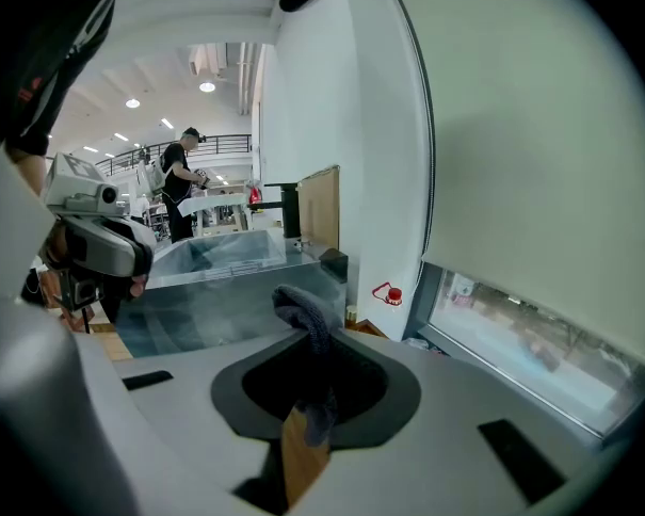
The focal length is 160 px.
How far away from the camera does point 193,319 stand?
0.232 metres

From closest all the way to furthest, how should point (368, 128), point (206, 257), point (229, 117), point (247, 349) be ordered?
1. point (247, 349)
2. point (368, 128)
3. point (206, 257)
4. point (229, 117)

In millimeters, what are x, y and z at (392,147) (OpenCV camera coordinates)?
(156, -245, 297)

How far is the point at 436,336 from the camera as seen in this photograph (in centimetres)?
50.1

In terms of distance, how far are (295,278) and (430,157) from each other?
1.486 feet

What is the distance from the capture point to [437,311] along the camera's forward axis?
0.571 metres

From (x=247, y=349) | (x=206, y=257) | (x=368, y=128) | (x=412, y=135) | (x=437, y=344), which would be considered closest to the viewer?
(x=247, y=349)

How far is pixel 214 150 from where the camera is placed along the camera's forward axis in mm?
4528

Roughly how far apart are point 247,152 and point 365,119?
6.637m

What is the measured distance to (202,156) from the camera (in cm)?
441.7

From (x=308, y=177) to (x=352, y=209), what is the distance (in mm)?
279

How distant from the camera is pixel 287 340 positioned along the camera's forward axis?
0.084 meters

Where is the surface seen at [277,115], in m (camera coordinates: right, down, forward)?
(-0.345, -1.075, 0.952)

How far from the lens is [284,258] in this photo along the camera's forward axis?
1.061 ft

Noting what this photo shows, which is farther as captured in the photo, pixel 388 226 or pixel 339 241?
pixel 339 241

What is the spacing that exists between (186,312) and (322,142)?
0.530 metres

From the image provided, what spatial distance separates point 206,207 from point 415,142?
1589 mm

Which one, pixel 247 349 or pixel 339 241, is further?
pixel 339 241

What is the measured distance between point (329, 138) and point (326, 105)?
123 millimetres

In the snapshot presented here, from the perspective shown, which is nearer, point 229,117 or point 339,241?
point 339,241

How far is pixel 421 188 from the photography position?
36.9 cm

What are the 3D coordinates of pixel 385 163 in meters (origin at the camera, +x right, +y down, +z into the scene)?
(0.135, -0.202, 0.301)

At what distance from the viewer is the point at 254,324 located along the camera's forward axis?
283 mm
